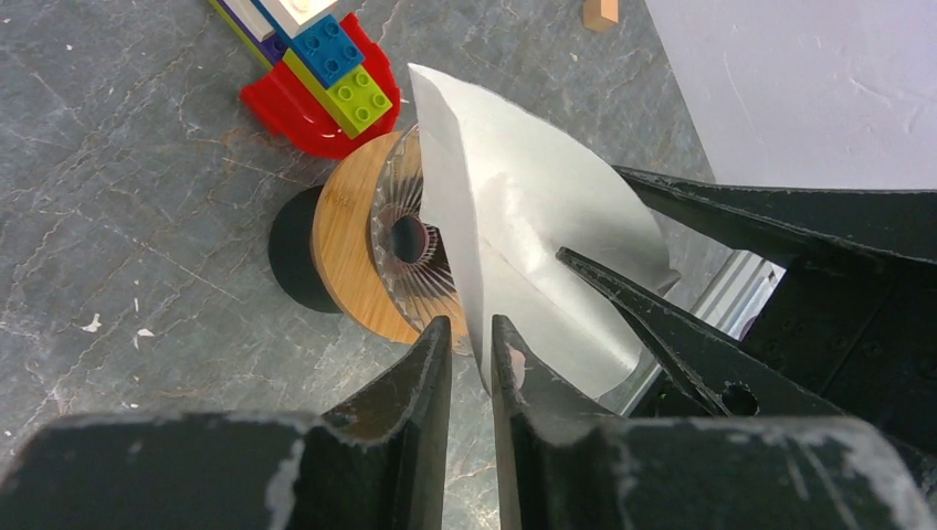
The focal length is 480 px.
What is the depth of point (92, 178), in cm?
26.8
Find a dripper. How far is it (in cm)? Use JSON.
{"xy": [355, 254], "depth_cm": 20.4}
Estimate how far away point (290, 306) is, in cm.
32.6
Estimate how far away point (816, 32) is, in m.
0.488
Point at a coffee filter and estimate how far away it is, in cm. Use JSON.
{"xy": [532, 221], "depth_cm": 15.9}
